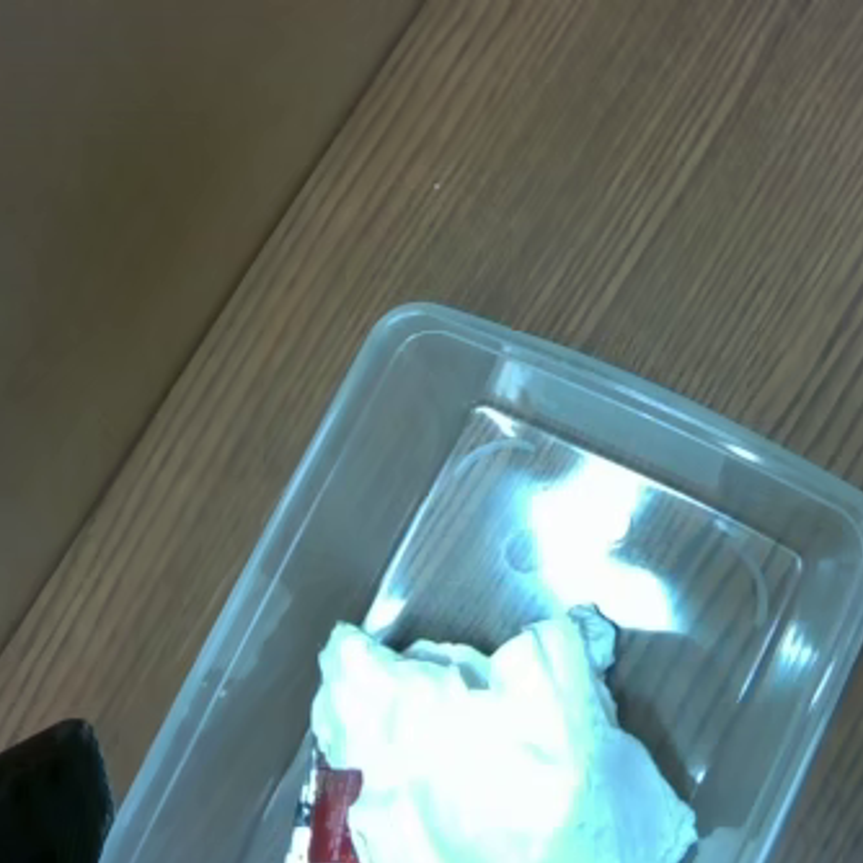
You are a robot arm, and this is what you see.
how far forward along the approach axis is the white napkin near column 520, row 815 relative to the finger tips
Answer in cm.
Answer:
15.8 centimeters.
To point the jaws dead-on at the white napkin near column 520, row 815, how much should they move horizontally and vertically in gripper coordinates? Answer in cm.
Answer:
0.5 centimeters to the right, then 17.9 centimeters down.
